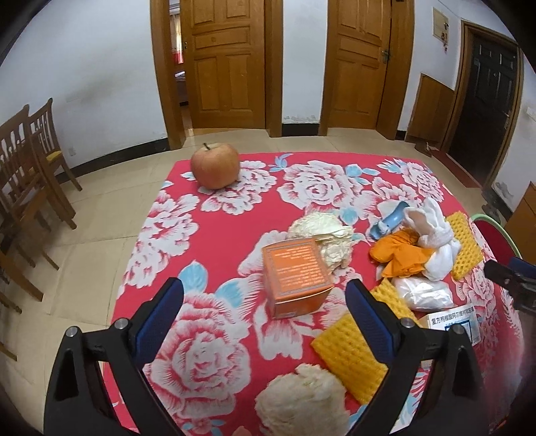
### Please work out how wide the apple at pixel [216, 164] is. Give it in inches.
Roughly 2.7 inches.

### Which is at less depth: the orange rag at pixel [398, 255] or the plastic bag at pixel [422, 291]?
The plastic bag.

